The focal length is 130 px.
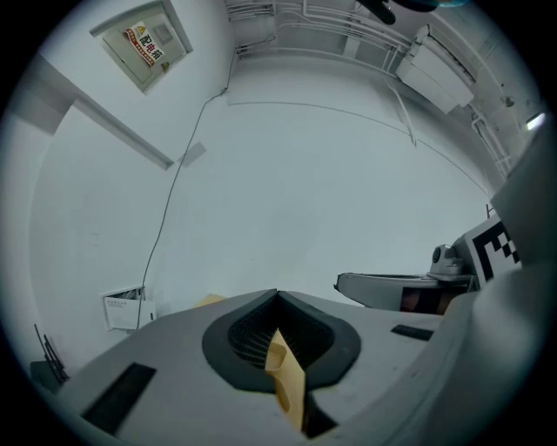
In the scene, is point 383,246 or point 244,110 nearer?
point 383,246

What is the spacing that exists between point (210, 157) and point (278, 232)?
67.0cm

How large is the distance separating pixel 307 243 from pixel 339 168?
491 millimetres

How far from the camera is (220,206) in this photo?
2.332 ft

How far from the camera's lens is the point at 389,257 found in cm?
63.1

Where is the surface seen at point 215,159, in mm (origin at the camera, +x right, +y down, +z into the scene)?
(-409, -417, 758)

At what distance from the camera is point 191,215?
709 millimetres

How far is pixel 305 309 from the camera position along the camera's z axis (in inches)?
2.81

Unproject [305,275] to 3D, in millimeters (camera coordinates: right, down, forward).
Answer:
(142, 267, 642)

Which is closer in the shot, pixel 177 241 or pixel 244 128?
pixel 177 241

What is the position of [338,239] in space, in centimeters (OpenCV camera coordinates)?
(31.9, 8.6, 66.1)

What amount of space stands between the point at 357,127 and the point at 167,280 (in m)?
1.694

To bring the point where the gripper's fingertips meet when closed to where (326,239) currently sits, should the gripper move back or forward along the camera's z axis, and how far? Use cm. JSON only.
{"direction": "forward", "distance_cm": 55.4}

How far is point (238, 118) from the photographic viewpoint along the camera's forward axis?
0.803 metres

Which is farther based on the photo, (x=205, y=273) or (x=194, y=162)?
(x=194, y=162)

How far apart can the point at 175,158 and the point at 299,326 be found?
3.200ft

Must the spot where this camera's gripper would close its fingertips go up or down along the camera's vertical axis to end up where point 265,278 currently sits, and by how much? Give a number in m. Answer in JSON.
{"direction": "down", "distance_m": 0.229}

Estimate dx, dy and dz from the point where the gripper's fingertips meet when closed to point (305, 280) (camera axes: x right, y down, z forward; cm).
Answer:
(13.0, 24.1, 52.8)

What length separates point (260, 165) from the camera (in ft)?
2.421

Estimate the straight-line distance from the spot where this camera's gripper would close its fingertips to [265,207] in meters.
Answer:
0.612

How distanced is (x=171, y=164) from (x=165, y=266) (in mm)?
660

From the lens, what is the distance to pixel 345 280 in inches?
5.82

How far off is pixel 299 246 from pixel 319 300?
591 mm

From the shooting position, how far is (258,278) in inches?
25.55

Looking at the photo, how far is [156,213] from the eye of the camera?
2.066 feet
